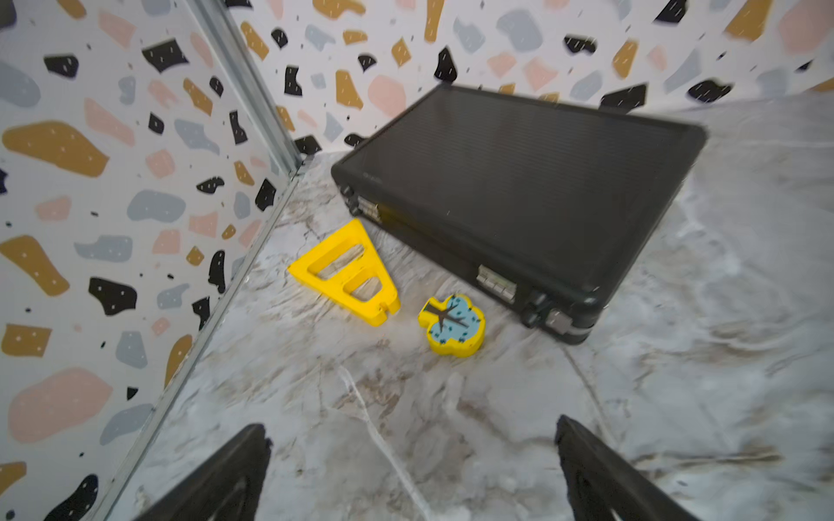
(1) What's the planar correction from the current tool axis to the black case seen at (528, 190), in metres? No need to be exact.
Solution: 0.10 m right, 0.03 m up.
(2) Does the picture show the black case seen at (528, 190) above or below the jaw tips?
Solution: Above.
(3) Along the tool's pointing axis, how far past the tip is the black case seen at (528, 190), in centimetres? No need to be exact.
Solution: 19 cm.
